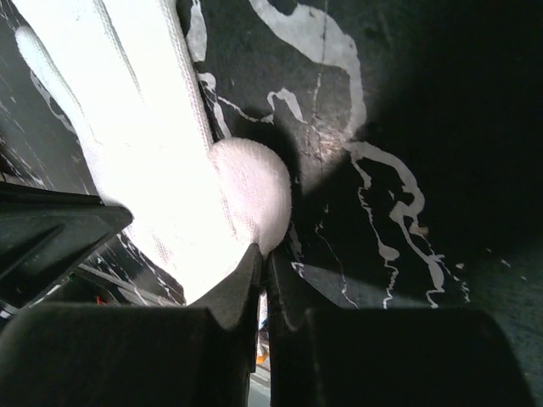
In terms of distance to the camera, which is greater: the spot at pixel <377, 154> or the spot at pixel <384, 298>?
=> Between the spot at pixel <377, 154> and the spot at pixel <384, 298>, the greater distance from the camera belongs to the spot at pixel <384, 298>.
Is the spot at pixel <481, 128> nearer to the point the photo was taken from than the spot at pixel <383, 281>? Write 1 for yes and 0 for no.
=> 1
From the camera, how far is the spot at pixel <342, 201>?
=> Looking through the camera, the spot at pixel <342, 201> is about 110 millimeters away.
